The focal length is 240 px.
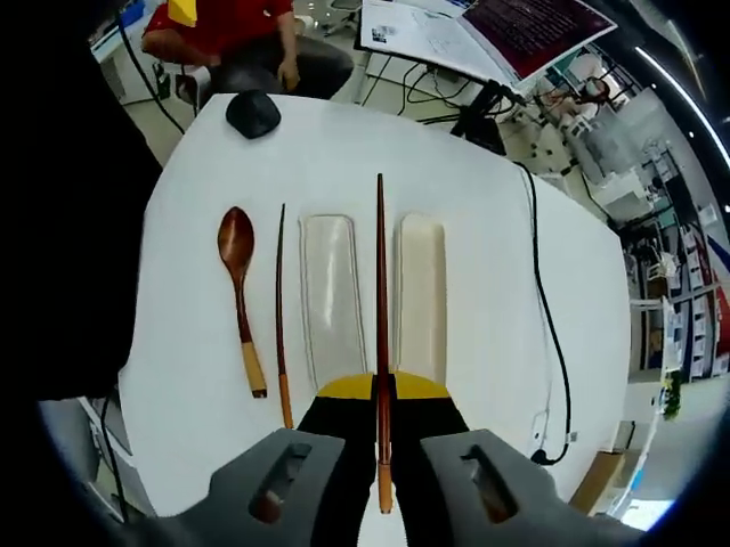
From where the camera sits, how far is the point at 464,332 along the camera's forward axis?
0.854ft

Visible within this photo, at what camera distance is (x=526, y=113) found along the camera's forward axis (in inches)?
69.65

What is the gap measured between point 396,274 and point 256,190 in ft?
0.592

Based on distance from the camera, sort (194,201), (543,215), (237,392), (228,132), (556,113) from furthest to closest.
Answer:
(556,113) → (543,215) → (228,132) → (194,201) → (237,392)

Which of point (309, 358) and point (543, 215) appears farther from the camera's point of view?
point (543, 215)

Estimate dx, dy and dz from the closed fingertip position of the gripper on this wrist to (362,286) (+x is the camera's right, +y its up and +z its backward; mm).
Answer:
(-27, 36, -113)

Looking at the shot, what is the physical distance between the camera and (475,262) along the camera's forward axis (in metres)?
0.289

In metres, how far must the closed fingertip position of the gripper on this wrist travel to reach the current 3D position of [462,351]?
0.158

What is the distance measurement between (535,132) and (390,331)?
8.791 ft

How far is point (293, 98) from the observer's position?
283 millimetres

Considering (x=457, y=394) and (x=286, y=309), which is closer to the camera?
(x=286, y=309)

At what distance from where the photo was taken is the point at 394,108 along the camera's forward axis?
136.2cm

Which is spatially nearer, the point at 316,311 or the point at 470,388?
the point at 316,311

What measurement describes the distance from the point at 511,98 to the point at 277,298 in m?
0.422

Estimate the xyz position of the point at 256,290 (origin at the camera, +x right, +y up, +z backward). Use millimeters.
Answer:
(-116, -22, -211)

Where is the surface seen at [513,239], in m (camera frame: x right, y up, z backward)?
(0.206, 0.041, -0.322)

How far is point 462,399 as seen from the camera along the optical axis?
0.238m

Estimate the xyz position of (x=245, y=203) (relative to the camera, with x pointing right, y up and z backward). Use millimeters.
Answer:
(-143, 69, -229)

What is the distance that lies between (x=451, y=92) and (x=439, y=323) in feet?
6.798

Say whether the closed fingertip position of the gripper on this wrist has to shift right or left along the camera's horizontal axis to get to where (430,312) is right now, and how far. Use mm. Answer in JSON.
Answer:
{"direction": "right", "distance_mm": 44}

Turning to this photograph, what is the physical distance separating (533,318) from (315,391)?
0.307 m

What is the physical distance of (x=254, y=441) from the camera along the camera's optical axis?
169 millimetres

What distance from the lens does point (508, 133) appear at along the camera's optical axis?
1.706 m

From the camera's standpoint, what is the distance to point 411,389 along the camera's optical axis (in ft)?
0.302

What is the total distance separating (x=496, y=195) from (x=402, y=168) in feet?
0.532

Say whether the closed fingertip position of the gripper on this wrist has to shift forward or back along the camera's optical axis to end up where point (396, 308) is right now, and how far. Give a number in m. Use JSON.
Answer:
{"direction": "forward", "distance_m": 0.115}

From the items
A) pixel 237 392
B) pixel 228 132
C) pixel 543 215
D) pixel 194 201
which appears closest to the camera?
pixel 237 392
